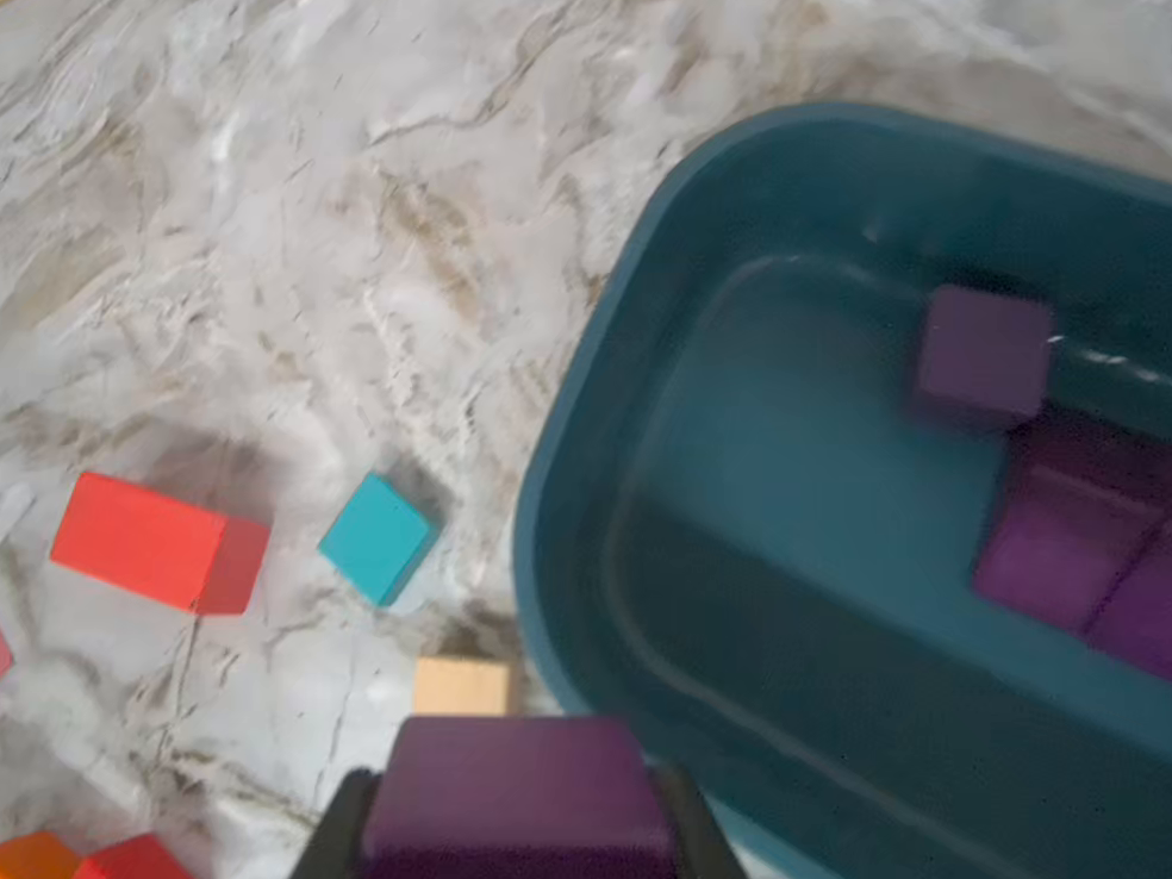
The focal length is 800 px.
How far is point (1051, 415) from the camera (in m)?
0.227
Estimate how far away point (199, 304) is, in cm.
31.8
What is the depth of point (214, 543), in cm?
25.6
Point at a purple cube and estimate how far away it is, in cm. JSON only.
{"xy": [1077, 515], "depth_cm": 20.3}
